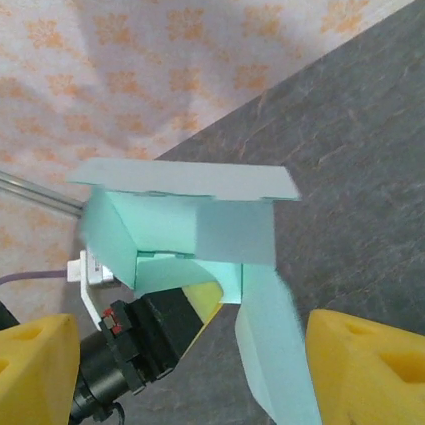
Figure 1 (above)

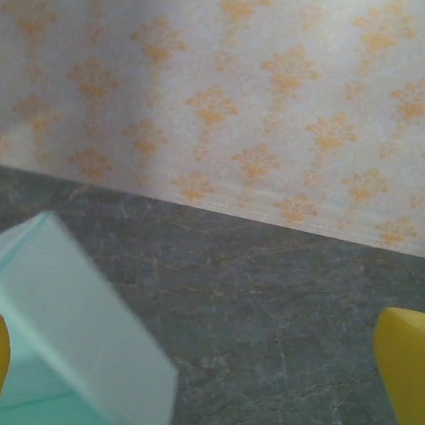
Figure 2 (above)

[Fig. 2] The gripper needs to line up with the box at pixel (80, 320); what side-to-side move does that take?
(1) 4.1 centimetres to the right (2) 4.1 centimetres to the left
2
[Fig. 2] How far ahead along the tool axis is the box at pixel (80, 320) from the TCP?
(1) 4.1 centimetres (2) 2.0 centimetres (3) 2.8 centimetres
1
